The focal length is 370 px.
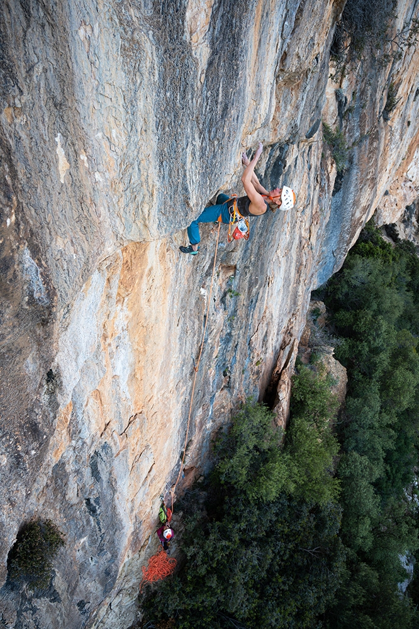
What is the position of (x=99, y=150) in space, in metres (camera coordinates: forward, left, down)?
(3.37, 1.02, -1.52)

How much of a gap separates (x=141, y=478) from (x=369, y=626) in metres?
8.62

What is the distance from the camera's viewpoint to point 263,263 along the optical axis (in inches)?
302

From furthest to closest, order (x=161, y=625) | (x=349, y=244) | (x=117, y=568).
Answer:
1. (x=349, y=244)
2. (x=161, y=625)
3. (x=117, y=568)

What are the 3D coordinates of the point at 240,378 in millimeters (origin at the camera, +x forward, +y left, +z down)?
(8695, -742, 1521)

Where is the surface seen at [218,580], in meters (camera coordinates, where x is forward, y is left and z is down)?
(7.73, -0.19, 5.64)

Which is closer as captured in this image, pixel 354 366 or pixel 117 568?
pixel 117 568

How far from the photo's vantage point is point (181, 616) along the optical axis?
7488 mm

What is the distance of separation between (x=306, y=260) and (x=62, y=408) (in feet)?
25.2

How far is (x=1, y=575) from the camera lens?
387 cm

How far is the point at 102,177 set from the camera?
348 cm

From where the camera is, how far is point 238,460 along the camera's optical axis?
841 cm

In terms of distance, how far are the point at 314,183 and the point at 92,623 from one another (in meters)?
10.0

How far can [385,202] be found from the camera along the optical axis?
1614cm

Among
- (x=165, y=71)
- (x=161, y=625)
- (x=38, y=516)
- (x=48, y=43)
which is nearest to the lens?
(x=48, y=43)

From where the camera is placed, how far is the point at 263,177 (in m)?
6.63

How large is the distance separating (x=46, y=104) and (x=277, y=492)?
892cm

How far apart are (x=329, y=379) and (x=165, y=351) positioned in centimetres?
784

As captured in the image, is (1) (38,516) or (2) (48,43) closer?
(2) (48,43)

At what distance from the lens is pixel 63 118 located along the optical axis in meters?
3.06

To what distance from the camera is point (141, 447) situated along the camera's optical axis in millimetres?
5859

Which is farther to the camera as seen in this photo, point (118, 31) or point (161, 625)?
point (161, 625)

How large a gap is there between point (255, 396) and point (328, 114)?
24.0ft
